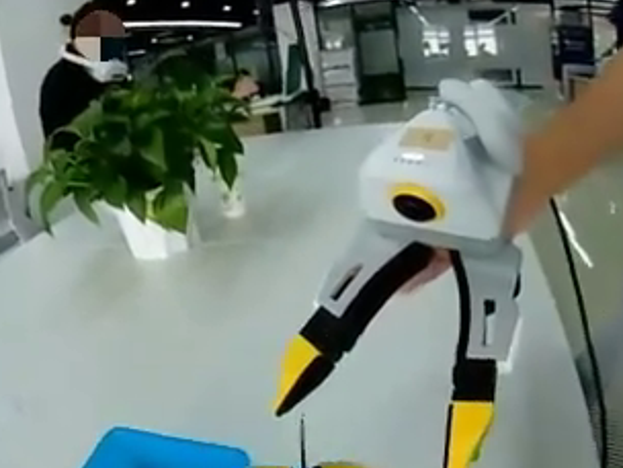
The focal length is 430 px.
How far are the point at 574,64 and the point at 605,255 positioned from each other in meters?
4.245

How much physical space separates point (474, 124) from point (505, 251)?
0.071 metres

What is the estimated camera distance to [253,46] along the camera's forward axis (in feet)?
17.932

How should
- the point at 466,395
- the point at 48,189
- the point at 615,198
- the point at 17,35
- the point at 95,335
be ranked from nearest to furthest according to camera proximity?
the point at 466,395, the point at 95,335, the point at 48,189, the point at 17,35, the point at 615,198

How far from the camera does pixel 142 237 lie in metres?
0.714

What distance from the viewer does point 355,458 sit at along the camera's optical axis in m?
0.298

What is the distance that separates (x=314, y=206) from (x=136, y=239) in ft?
1.151

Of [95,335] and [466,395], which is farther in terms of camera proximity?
[95,335]

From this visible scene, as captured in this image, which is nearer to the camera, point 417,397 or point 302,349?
point 302,349

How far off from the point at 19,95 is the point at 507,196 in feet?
10.798

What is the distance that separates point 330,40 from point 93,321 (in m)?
6.148

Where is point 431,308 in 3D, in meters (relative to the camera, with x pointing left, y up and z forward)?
(-0.136, -0.083, 0.473)

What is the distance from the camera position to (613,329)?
1.094 ft

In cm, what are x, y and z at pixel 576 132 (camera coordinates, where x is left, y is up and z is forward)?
(-17.8, 7.2, 24.7)

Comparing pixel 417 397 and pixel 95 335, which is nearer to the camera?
pixel 417 397

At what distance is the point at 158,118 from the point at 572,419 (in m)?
0.613

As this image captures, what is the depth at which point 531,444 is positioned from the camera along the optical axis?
27.5 cm

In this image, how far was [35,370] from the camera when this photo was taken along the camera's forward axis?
452 mm

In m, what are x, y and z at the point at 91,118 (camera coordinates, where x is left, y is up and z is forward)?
(0.367, 0.202, 0.644)

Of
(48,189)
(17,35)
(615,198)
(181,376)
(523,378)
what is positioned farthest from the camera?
(615,198)

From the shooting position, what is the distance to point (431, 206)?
198mm

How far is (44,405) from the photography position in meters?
0.388

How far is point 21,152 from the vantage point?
254.9 centimetres
